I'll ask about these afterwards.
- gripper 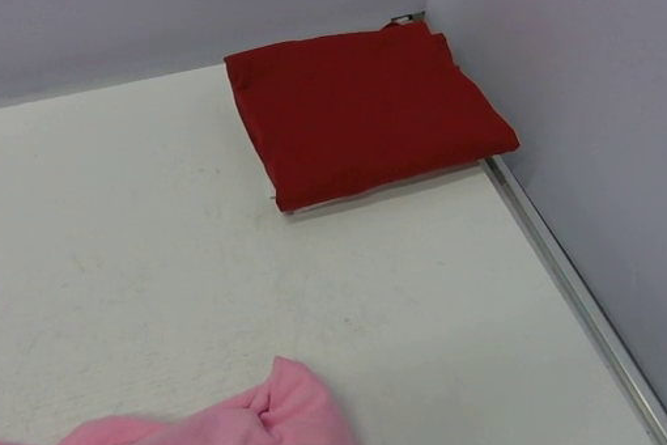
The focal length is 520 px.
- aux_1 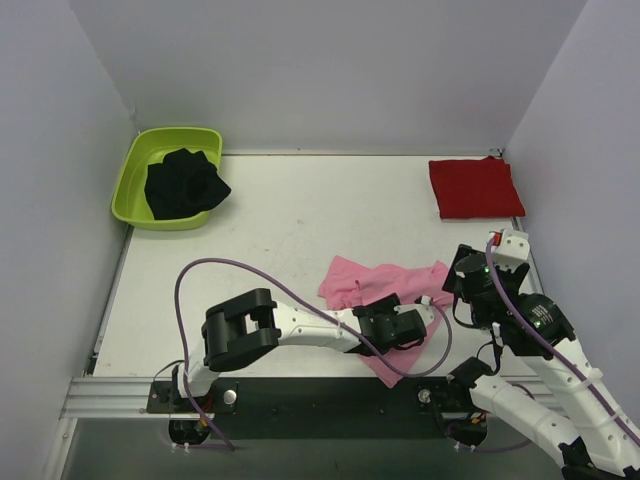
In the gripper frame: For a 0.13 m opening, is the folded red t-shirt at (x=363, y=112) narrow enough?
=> nope
